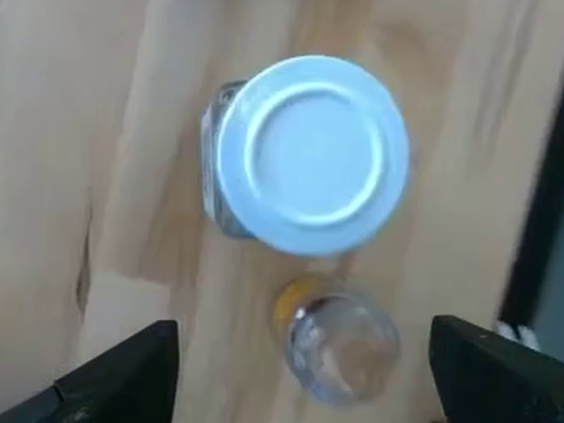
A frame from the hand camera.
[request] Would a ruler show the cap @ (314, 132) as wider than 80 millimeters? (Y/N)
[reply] N.
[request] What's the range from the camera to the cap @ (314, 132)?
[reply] 116 millimeters.
